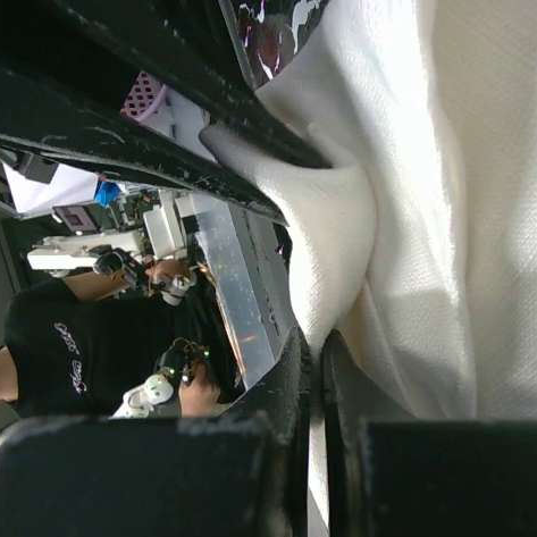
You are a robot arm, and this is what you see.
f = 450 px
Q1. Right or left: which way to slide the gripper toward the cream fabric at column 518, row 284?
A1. right

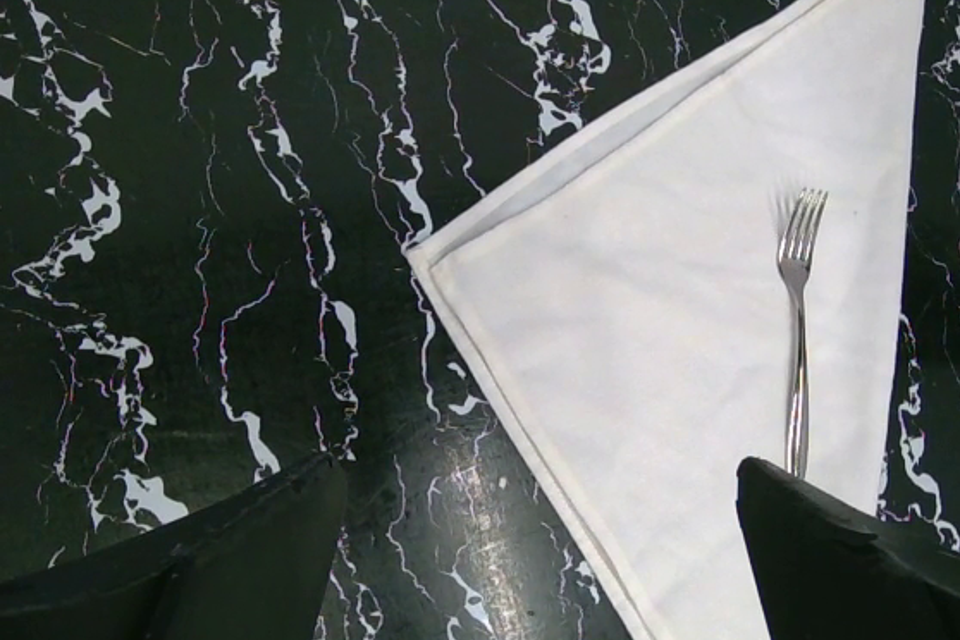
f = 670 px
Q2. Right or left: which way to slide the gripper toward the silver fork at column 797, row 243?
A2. right

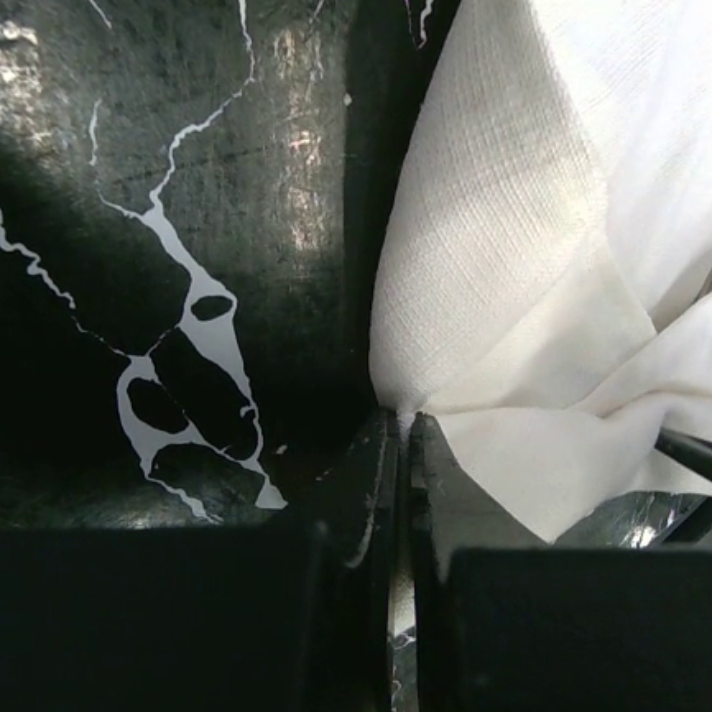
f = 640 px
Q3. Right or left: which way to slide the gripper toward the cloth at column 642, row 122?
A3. right

